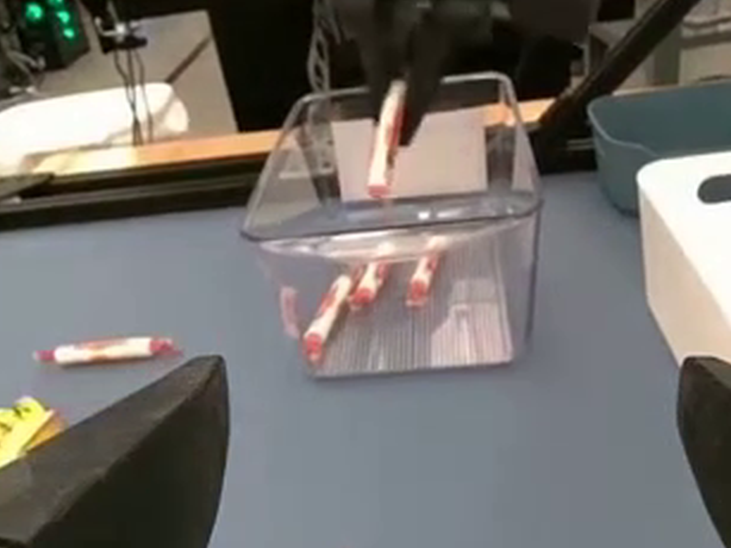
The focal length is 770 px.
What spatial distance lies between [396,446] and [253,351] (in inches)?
5.14

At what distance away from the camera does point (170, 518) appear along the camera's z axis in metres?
0.086

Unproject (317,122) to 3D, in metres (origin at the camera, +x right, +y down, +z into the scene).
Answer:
(-0.035, -0.111, 0.570)

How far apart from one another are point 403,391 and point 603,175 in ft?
0.846

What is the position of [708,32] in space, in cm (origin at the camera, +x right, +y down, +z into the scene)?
(102.7, -72.3, 227.1)

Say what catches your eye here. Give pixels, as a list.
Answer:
- clear tray [405, 244]

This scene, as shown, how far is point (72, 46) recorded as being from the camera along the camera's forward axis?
4.766 meters

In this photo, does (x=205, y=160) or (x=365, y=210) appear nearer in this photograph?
(x=365, y=210)

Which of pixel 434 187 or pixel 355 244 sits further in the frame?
pixel 434 187

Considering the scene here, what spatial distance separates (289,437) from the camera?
16.12 inches

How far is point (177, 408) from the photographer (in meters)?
0.088

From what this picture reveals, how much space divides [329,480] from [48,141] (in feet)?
4.817

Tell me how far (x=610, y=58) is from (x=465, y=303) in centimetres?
29.9

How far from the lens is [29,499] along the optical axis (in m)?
0.067

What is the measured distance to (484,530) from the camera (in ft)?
1.108

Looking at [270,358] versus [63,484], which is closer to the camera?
[63,484]

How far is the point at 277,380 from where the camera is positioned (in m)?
0.455

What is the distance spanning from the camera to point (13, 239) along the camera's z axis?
0.685m
